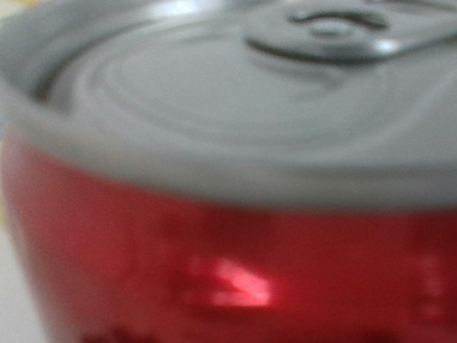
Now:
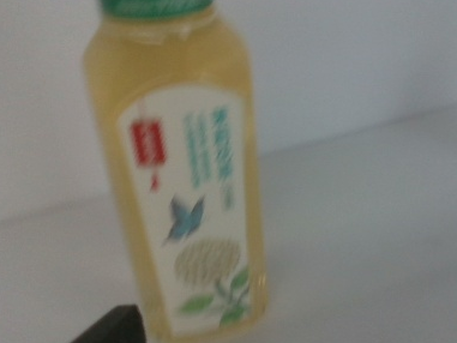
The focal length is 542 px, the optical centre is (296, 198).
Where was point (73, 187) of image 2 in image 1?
out of view
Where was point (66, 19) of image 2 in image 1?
out of view
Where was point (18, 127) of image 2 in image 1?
out of view
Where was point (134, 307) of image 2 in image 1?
on the gripper
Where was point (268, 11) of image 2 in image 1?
out of view
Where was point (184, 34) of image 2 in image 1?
out of view
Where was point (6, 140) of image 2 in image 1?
out of view
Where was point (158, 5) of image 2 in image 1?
out of view
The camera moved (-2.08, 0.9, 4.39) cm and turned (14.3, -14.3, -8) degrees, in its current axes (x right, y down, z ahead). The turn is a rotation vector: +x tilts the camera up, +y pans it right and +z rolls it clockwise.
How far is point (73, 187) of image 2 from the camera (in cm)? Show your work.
In image 1: out of view, so can't triangulate
Depth by eye ≈ 36.5 cm
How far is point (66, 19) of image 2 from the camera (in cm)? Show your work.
In image 1: out of view, so can't triangulate
Depth by eye ≈ 31.0 cm
